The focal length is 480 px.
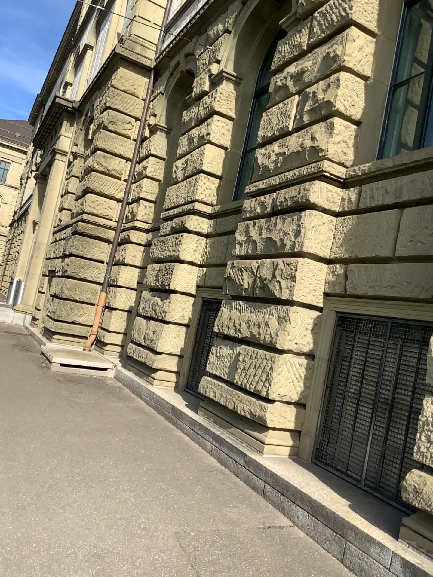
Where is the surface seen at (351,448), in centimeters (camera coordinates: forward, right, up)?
(456, 129, -158)

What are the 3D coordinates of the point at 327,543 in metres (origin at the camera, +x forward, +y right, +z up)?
(3.51, 0.81, -1.91)

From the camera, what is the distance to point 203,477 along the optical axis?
14.1 feet

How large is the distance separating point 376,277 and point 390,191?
2.68 feet

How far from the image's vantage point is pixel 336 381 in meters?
4.98

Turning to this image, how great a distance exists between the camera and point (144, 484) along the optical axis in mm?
3943

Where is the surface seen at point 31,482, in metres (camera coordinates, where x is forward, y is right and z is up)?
(3.65, -1.40, -1.52)

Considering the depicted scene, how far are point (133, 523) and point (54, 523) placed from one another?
0.53 meters

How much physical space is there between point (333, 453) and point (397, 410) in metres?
0.92

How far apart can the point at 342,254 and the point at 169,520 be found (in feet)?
9.75

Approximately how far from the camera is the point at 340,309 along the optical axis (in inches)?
193

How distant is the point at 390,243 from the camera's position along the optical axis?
4.38 m

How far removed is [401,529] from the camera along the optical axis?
322cm

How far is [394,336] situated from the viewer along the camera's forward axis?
4.34 m

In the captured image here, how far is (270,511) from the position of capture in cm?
392

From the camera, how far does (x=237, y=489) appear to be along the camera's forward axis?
4211 millimetres
